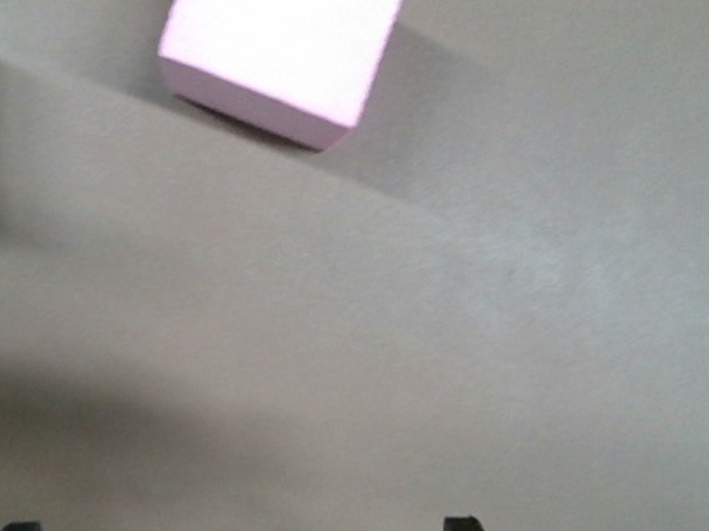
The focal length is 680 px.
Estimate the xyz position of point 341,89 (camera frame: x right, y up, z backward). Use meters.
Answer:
(-0.004, 0.053, -0.206)

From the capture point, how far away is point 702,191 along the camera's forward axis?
0.958 ft

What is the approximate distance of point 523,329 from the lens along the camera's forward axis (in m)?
0.28

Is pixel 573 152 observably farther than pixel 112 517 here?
Yes

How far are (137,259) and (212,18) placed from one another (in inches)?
3.85

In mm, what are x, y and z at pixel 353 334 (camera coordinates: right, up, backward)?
(-1, -27, -268)

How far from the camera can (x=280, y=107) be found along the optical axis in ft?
0.69

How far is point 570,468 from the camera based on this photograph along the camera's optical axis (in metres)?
0.29

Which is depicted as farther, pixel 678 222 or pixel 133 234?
pixel 678 222

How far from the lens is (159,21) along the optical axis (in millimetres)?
252

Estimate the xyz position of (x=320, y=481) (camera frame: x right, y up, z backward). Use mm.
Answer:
(-14, -86, -268)

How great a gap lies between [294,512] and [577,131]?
0.19m

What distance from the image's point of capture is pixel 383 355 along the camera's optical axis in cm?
27.1

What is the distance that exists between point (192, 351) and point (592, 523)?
0.18 metres

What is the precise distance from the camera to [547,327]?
282mm

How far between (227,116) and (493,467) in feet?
0.58

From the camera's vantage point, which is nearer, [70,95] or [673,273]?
[70,95]

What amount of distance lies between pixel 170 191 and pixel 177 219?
11 millimetres

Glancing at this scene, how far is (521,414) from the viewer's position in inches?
11.10

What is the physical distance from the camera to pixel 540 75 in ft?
0.91

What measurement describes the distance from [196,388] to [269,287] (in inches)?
1.91
